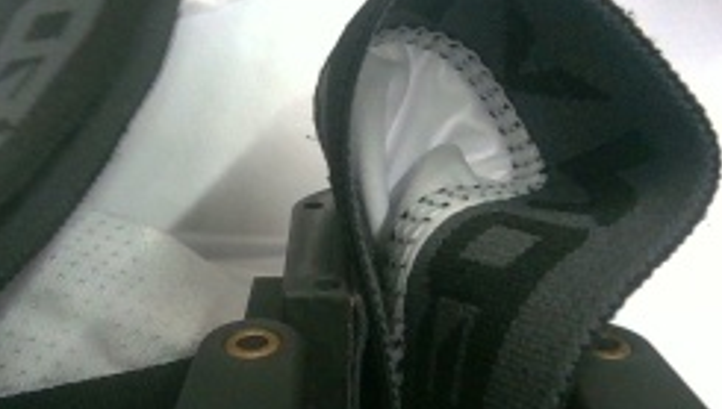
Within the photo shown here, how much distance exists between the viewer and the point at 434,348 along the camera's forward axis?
80 millimetres

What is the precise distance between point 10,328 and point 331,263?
0.208 ft

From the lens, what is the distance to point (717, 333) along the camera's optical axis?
0.154 m

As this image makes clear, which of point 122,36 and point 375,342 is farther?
point 122,36

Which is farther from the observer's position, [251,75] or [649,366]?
[251,75]

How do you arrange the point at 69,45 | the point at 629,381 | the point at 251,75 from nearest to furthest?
1. the point at 629,381
2. the point at 69,45
3. the point at 251,75

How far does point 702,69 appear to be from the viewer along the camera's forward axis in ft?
0.592

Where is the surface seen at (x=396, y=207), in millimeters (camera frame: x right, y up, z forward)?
(5, 0, 96)

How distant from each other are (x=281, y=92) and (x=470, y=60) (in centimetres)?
6.4

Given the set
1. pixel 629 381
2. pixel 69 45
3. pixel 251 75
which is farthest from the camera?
pixel 251 75

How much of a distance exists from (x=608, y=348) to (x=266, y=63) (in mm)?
105

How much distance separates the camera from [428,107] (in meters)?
0.099

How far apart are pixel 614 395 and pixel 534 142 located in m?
0.041

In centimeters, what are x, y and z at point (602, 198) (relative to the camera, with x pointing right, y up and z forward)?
(3.2, 0.1, 8.5)

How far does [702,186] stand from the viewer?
79 mm

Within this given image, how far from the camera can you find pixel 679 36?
7.15 inches

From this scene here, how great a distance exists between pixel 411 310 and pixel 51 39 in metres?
0.096

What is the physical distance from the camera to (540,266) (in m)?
0.077

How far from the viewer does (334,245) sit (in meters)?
0.091

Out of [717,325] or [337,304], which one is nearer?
[337,304]

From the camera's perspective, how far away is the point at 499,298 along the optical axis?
76 mm

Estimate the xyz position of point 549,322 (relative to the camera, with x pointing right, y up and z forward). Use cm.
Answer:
(2.1, -1.3, 7.1)
